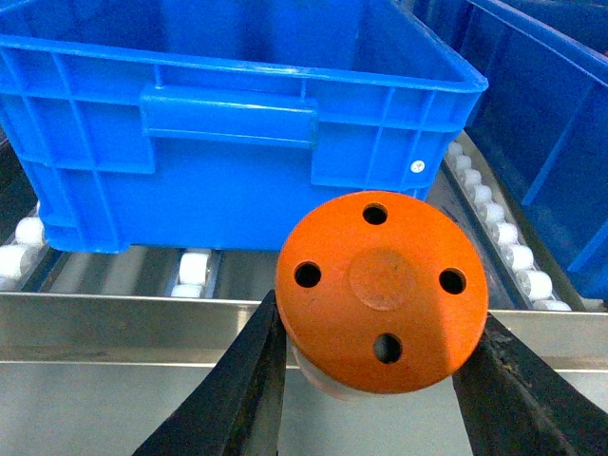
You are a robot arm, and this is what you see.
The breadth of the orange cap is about 1.6 in.
